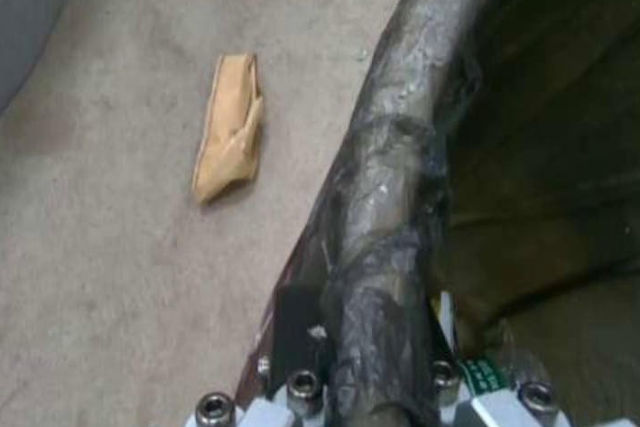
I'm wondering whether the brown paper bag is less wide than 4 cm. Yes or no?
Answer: No
